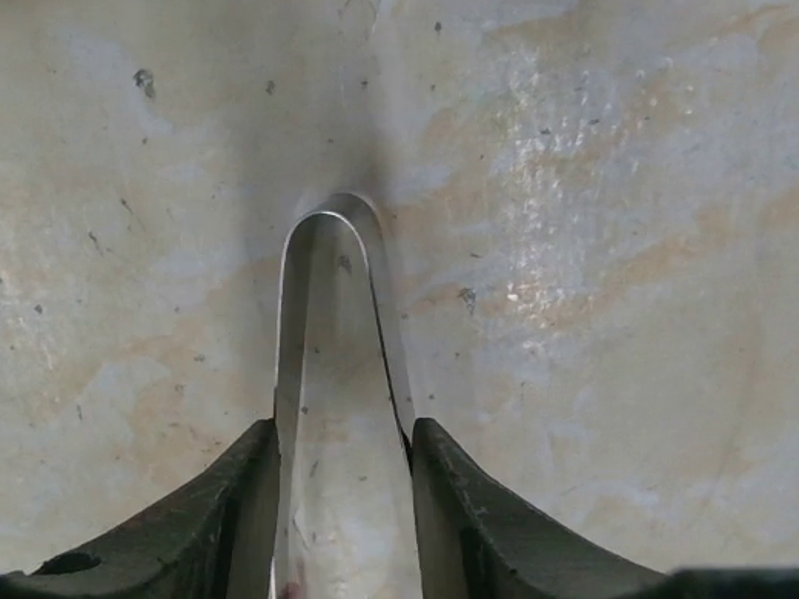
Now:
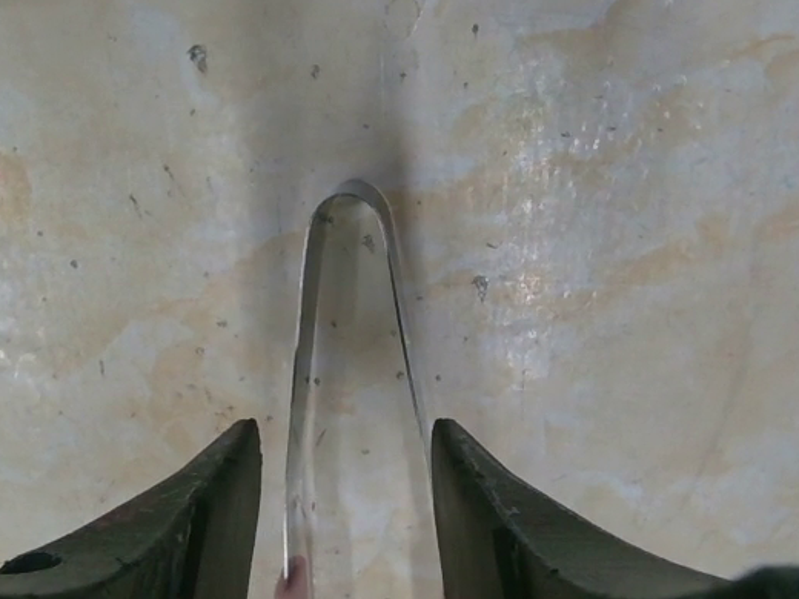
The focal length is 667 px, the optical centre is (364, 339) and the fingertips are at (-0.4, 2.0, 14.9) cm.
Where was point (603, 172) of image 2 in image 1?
[589, 169]
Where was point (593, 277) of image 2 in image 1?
[588, 280]
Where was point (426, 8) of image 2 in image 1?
[383, 9]
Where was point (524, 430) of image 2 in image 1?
[528, 444]
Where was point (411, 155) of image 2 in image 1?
[381, 167]
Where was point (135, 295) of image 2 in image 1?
[107, 336]
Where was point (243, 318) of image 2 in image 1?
[221, 352]
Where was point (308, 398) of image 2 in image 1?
[297, 428]
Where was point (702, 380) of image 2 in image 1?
[714, 378]
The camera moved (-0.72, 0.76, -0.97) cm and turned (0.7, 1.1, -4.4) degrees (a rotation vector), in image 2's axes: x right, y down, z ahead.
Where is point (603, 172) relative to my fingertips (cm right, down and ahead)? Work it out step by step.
Same point in image 1: (589, 169)
Lens distortion: small
Corrected for the turn = (589, 169) rotated by (-0.7, -1.1, 4.4) degrees = (586, 196)
Shift in y = 196 - 172 = 24 px
Pixels from centre = 196 - 339 = -143 px
Depth = (focal length × move down - pixels from centre × move ahead) / shift = (667 × 0.76 - (-143) × (-0.97)) / 24 = (506.92 - 138.71) / 24 = 368.21 / 24 = 15.3 cm
Right of the camera = (x - centre x) × depth / focal length = (603 - 364) × 15.3 / 667 = 5.5 cm
Down from the camera = (y - centre y) × depth / focal length = (172 - 339) × 15.3 / 667 = -3.8 cm
Offset = (right, down, depth) - fingertips = (5.5, -3.8, 15.3) - (-0.4, 2.0, 14.9) = (5.9, -5.8, 0.4) cm
Between the fingers? no
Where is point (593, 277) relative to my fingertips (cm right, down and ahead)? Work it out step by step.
Same point in image 1: (588, 280)
Lens distortion: small
Corrected for the turn = (588, 280) rotated by (-0.7, -1.1, 4.4) degrees = (577, 305)
Shift in y = 305 - 277 = 28 px
Pixels from centre = 305 - 339 = -34 px
Depth = (focal length × move down - pixels from centre × move ahead) / shift = (667 × 0.76 - (-34) × (-0.97)) / 28 = (506.92 - 32.98) / 28 = 473.94 / 28 = 16.9 cm
Right of the camera = (x - centre x) × depth / focal length = (593 - 364) × 16.9 / 667 = 5.8 cm
Down from the camera = (y - centre y) × depth / focal length = (277 - 339) × 16.9 / 667 = -1.6 cm
Offset = (right, down, depth) - fingertips = (5.8, -1.6, 16.9) - (-0.4, 2.0, 14.9) = (6.2, -3.6, 2.0) cm
Between the fingers? no
